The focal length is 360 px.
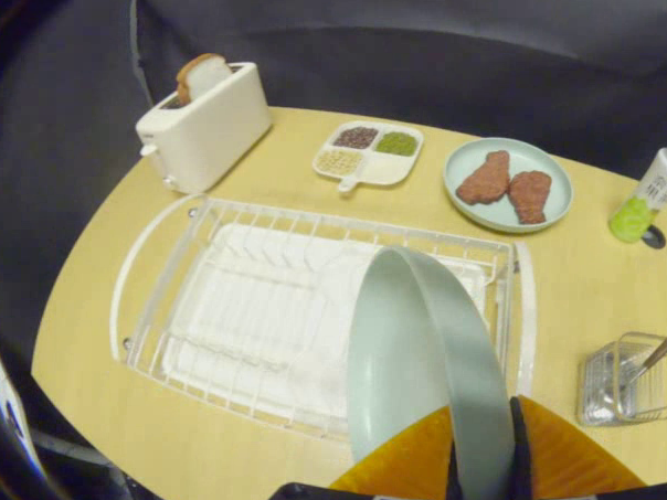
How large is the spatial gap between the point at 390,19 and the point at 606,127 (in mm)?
493

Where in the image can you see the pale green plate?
(425, 378)

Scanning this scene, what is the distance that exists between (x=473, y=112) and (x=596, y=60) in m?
0.275

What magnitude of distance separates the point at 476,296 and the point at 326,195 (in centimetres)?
28.6

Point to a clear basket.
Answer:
[630, 383]

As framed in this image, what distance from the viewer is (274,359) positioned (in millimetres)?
393

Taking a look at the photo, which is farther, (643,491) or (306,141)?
(306,141)

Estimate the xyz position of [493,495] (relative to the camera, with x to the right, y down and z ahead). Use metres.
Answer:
(0.037, 0.085, 0.074)

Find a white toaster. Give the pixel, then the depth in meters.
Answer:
[207, 129], 0.500 meters

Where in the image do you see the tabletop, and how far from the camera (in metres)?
[613, 300], 0.360 metres

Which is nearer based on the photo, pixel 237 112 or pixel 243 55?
pixel 237 112

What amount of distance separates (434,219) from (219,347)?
1.164 feet

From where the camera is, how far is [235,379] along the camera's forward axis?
38.8 cm

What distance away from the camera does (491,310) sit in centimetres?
37.9

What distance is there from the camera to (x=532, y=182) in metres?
0.479

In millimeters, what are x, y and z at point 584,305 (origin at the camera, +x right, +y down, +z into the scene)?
(316, 83, 368)

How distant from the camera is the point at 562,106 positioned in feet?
1.708

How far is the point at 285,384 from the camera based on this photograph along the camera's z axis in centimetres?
37.2

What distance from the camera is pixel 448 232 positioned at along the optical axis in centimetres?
47.1

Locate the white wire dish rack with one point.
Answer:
[260, 322]

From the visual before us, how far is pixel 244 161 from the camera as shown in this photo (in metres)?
0.641

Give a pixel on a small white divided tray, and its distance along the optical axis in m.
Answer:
(368, 153), 0.589 m

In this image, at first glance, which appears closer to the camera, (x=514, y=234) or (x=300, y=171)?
(x=514, y=234)
